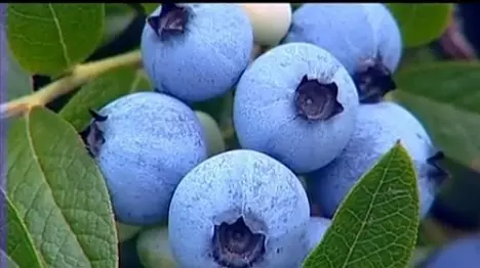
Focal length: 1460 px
Let me know whether the blueberry seen at x=370, y=151 exceeds 3 centimeters in width.
nope
How far from the camera would you say the blueberry seen at x=370, y=151 is?
about 17.0 centimeters
Distance, the blueberry calyx crown seen at x=317, y=99 to the blueberry seen at x=370, y=151?
about 1.3 centimeters
